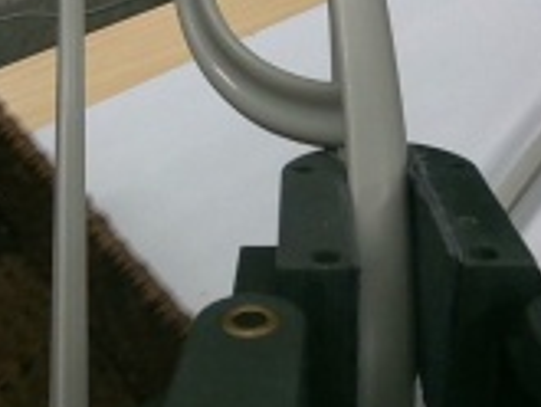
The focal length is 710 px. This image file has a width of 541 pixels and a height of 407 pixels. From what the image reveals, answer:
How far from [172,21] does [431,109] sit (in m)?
0.19

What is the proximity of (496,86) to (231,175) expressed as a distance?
18.4 cm

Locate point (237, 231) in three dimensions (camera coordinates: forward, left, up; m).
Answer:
(0.384, 0.017, -0.014)

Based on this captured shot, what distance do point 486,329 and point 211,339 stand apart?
29mm

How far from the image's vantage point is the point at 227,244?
1.245 feet

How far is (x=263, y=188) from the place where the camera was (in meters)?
0.40

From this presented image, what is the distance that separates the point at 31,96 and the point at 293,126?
0.36 metres

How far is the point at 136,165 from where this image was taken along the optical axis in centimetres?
41.5

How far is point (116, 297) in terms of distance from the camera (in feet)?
0.85

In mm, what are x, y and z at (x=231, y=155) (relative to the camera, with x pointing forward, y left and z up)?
(418, 22, 28)

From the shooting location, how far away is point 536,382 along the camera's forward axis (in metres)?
0.07

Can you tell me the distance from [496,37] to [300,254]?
17.63 inches

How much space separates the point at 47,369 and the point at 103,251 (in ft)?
0.36

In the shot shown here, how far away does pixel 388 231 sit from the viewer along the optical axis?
0.310ft

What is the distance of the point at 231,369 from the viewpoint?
64 millimetres

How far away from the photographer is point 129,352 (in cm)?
28.9

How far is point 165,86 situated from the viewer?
45.4 cm

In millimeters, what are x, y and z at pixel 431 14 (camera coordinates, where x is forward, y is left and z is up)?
(498, -116, 135)
